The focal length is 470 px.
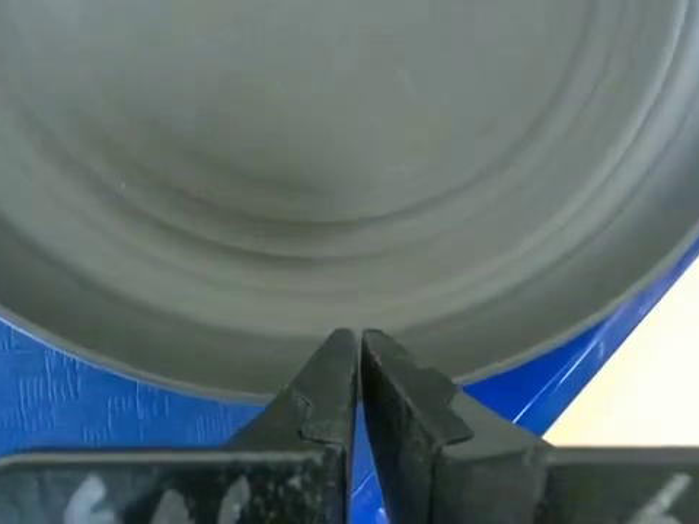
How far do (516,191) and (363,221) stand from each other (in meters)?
0.045

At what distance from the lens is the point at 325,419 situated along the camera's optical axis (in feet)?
0.208

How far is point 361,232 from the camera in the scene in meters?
0.135

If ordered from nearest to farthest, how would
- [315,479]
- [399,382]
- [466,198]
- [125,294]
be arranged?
[315,479], [399,382], [125,294], [466,198]

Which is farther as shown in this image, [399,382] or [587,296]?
[587,296]

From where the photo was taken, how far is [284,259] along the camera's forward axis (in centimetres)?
13.0

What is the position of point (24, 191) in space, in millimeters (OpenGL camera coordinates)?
(-84, 18, -115)

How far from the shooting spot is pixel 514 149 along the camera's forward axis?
14.1 cm

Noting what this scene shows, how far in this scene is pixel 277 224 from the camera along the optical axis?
13.1cm

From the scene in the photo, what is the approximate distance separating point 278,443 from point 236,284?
7.5 centimetres

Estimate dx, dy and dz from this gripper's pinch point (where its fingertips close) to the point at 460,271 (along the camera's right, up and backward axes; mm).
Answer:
(29, 18, -26)

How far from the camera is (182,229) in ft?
0.411

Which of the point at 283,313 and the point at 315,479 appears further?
the point at 283,313

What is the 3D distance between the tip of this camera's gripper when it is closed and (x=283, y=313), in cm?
2.7

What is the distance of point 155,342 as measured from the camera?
0.374ft

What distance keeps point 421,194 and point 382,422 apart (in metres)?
0.075

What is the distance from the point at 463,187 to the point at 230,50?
0.245 ft

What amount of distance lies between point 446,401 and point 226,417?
0.291ft

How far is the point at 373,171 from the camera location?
0.135 m

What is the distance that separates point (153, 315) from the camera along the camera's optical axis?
11.8 cm

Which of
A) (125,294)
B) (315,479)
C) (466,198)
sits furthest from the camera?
(466,198)

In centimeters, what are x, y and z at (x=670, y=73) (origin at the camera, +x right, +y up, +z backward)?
(9.0, 5.3, -13.9)

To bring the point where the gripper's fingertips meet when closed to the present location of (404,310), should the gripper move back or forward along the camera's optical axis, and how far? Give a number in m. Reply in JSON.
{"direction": "forward", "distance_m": 0.022}

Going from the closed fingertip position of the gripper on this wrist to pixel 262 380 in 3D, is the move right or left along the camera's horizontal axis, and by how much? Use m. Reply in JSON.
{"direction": "left", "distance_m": 0.024}

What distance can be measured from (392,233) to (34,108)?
0.331 feet

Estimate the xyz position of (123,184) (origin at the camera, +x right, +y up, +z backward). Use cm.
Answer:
(-6.1, 2.1, -12.2)

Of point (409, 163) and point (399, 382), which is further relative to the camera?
point (409, 163)
